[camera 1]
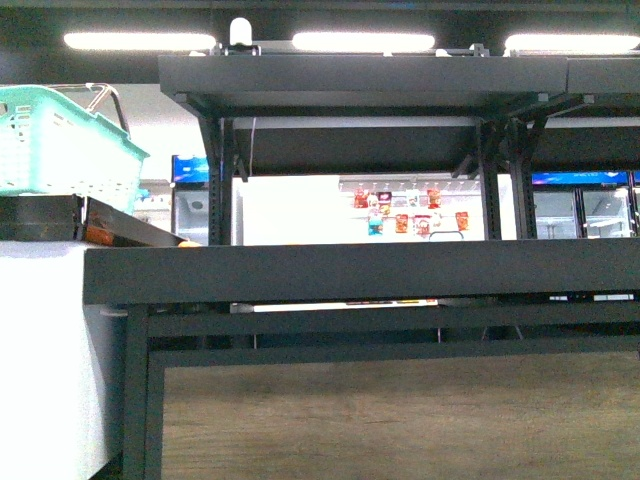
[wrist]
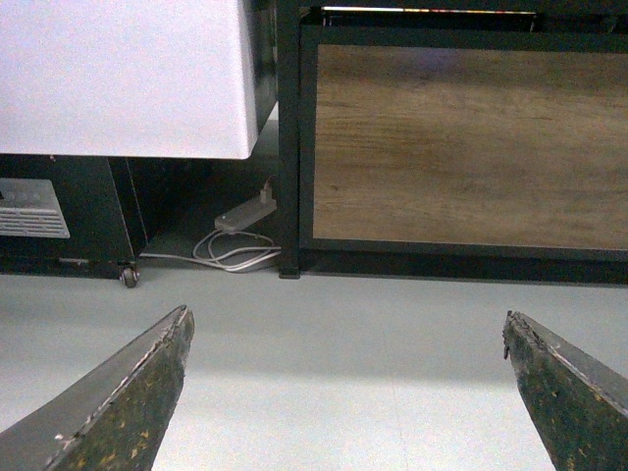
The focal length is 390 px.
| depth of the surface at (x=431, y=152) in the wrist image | 780 mm. |
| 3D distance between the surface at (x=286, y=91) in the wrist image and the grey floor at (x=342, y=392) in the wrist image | 563 mm. |
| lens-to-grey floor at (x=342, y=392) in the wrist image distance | 715 mm. |
